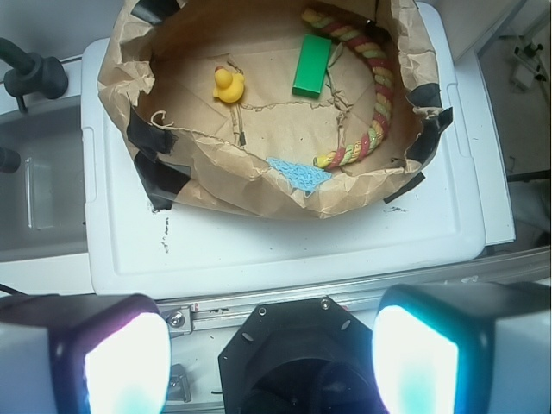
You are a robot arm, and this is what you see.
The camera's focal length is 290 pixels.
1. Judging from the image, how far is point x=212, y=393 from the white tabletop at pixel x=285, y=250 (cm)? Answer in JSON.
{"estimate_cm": 16.0}
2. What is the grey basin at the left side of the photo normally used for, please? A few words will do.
Washing things with water
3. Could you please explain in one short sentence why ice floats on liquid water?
Ice floats because it is less dense than liquid water.
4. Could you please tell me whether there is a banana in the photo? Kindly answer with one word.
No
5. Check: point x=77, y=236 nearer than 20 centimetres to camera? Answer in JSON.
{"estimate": false}
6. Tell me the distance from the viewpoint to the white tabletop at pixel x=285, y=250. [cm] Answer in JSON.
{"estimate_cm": 28.6}
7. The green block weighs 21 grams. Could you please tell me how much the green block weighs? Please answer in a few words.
21 grams
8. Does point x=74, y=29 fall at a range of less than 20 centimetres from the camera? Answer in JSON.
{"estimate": false}
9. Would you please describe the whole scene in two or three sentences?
An open brown paper bag patched with black tape sits on a white surface, holding a yellow rubber duck, a green block, a twisted red and yellow rope and a piece of blue textured material. Part of a grey sink with a dark faucet is visible on the left. Dark gripper parts with brightly glowing pads appear along the bottom edge.
